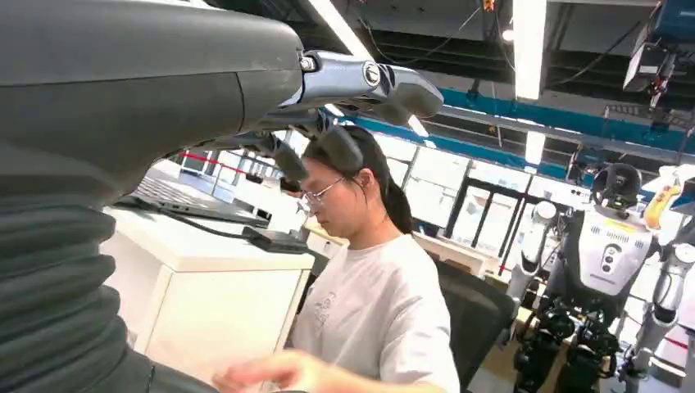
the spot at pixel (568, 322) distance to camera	1.466 metres
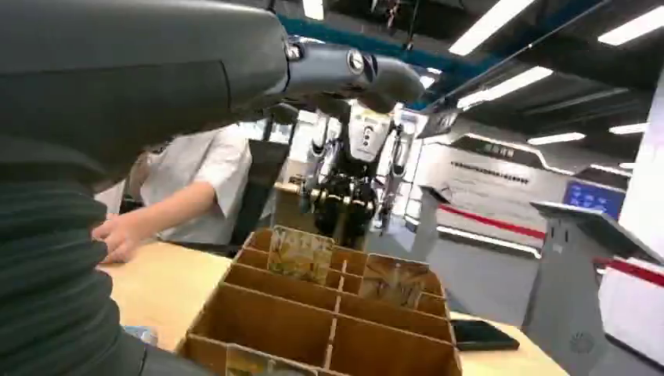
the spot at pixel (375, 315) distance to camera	0.267 metres
